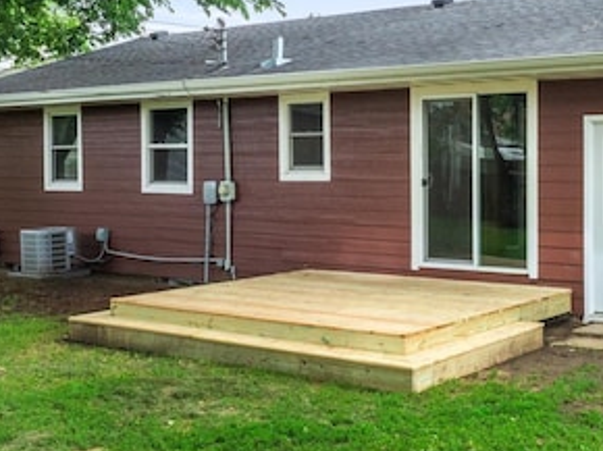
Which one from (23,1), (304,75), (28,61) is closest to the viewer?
(304,75)

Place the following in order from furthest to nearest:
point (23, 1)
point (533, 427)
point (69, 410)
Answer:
point (23, 1), point (69, 410), point (533, 427)

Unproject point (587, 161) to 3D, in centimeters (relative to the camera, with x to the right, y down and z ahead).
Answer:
(256, -58, 732)

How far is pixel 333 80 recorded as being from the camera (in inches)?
342

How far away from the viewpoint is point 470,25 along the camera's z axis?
949 cm

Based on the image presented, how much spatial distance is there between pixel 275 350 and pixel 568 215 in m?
3.11

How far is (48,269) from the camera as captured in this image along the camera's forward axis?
38.2 ft

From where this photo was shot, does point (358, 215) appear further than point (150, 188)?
No

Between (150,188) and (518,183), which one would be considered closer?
(518,183)

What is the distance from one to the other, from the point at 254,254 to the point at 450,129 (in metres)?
2.98

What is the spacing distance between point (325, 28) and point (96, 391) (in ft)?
24.9

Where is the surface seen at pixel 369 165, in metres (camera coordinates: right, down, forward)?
(0.72, -0.64, 8.89)

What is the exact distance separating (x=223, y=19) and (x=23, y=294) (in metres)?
4.15

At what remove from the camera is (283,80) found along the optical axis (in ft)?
29.7

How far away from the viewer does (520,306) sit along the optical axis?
22.3 feet

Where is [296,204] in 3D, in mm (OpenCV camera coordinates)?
(-39, -235, 9624)

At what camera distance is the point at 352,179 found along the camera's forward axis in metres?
9.06

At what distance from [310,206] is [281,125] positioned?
1001mm

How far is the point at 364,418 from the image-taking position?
4.73 metres

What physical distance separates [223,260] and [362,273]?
2100 millimetres

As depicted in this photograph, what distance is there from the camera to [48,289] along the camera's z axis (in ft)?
34.4

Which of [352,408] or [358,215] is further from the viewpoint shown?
[358,215]

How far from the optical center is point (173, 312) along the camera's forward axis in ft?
23.4
